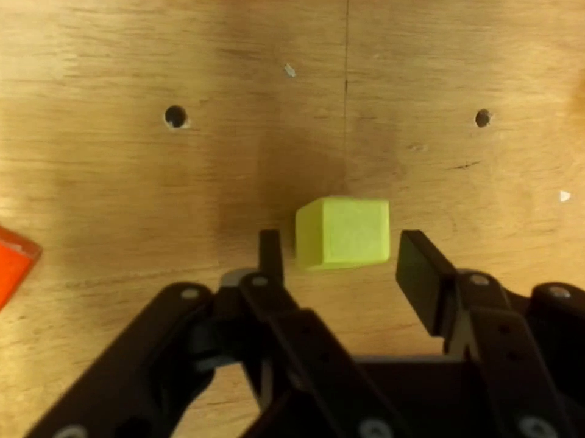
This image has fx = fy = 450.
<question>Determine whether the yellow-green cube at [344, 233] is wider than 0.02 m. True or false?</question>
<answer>true</answer>
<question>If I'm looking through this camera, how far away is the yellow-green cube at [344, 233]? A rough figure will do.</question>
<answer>around 19 cm</answer>
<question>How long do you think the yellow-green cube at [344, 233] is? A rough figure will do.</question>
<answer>around 4 cm</answer>
